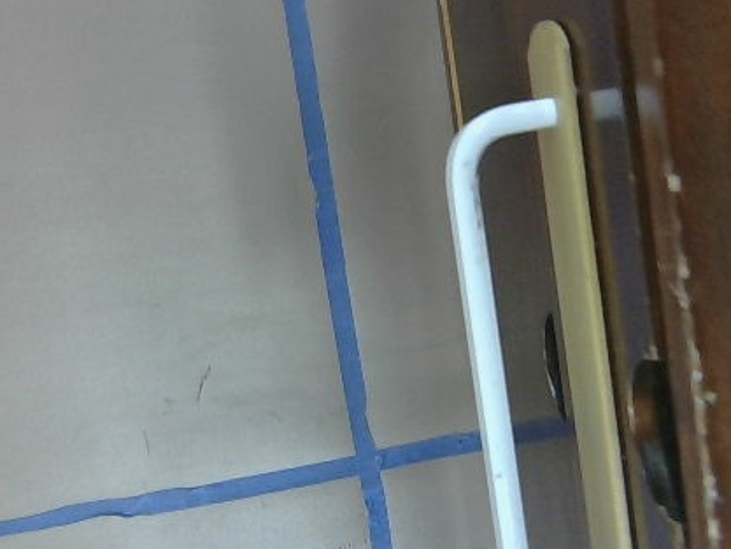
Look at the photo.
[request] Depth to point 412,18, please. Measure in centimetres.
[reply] Point 412,18 sits about 37.2cm away.
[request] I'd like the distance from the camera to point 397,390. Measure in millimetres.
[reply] Depth: 386mm.
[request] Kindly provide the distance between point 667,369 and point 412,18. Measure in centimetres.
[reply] 23.9cm
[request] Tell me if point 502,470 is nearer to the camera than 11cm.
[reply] no
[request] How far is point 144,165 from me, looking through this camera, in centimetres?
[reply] The camera is 36.6cm from point 144,165.
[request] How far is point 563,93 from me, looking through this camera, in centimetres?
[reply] Close to 20.9cm.
